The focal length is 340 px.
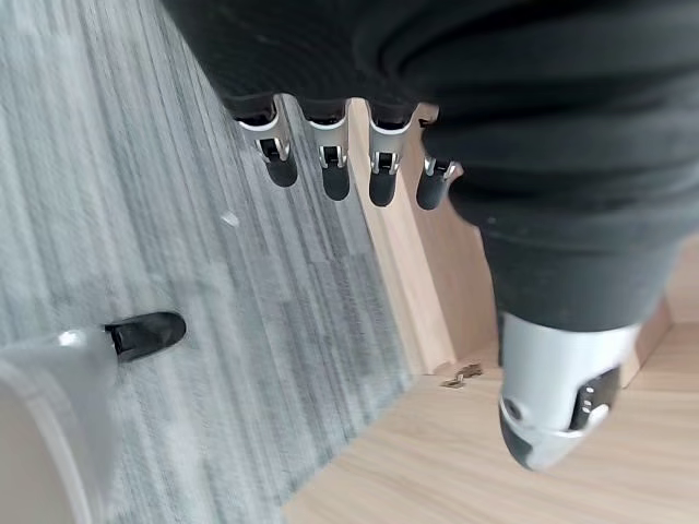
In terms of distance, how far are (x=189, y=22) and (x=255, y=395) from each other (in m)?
0.640

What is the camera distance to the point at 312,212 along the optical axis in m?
0.765

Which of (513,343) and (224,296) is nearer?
(513,343)

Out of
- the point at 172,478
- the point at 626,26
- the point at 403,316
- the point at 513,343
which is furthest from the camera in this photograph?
the point at 403,316

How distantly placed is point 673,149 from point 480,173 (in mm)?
26

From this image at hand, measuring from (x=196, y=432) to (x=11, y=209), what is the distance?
0.432 metres

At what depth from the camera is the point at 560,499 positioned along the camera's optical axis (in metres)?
0.381

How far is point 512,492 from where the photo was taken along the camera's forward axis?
412mm

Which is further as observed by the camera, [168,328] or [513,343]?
[168,328]

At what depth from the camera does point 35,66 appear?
0.536 m

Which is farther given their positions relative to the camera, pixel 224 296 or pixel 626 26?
pixel 224 296

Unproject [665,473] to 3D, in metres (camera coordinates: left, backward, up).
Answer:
(-0.325, -0.359, -0.204)

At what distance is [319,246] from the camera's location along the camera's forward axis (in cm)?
75.9

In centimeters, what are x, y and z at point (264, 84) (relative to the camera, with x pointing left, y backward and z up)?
(2.1, -7.9, 4.5)

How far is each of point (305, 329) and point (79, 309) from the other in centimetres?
36.8

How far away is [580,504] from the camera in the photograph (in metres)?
0.365

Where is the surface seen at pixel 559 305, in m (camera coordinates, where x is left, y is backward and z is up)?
(-0.036, -0.061, -0.004)

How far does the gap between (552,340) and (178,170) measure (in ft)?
2.296

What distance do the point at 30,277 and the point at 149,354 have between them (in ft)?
0.632

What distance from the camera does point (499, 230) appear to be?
60mm

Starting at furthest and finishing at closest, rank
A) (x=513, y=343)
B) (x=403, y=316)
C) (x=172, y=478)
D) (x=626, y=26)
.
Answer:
(x=403, y=316), (x=172, y=478), (x=513, y=343), (x=626, y=26)

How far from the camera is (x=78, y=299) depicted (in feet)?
1.688

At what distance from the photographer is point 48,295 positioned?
497 mm
